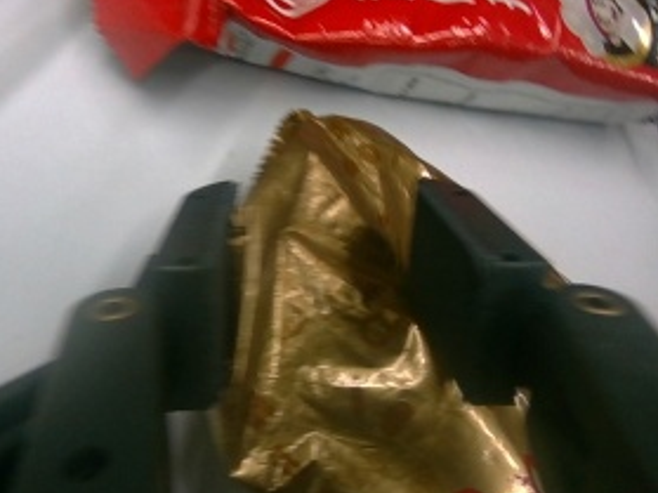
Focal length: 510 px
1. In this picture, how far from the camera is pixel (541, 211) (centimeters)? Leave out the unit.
17.4
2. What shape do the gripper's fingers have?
They are angular and blocky, with stepped edges.
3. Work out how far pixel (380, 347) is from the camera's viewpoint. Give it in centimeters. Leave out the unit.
8.5
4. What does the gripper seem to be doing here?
Picking up a wrapper or packet
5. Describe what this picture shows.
A dark two-fingered gripper is around a crinkled gold wrapper on a white surface, with a shiny red packet lying beyond it.
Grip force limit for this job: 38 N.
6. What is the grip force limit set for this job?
38 N
